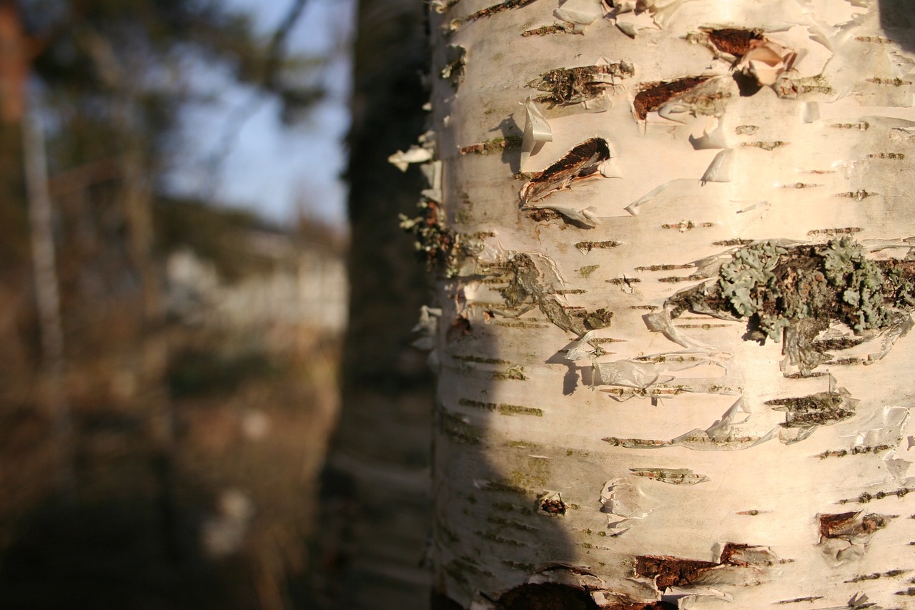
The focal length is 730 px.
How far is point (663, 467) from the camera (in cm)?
27.0
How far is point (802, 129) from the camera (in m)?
0.262
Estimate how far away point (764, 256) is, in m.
0.262
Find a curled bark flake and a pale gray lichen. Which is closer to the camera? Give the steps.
Curled bark flake: at (708, 571), depth ≈ 26.9 cm
Pale gray lichen: at (440, 240), depth ≈ 33.0 cm
Comparison: 26.9 < 33.0
Answer: curled bark flake
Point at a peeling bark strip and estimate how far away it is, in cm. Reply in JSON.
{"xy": [579, 81], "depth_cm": 27.4}
